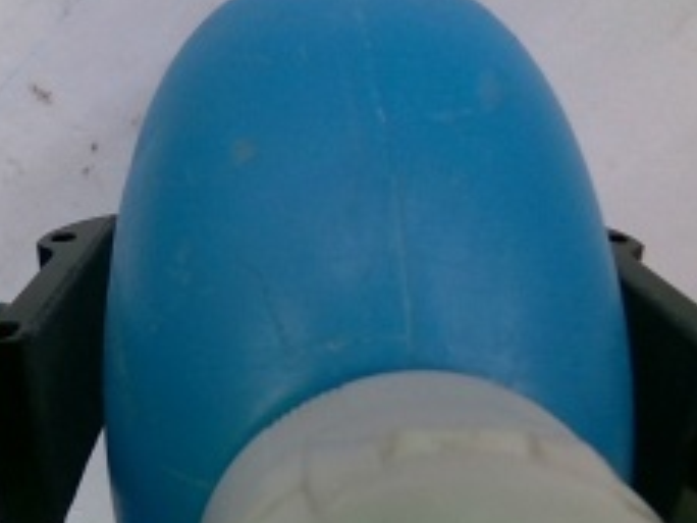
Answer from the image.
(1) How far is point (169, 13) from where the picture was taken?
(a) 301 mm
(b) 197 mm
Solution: b
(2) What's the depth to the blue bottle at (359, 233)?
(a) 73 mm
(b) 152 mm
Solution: a
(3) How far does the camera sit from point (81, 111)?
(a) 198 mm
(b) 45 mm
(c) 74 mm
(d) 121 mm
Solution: a
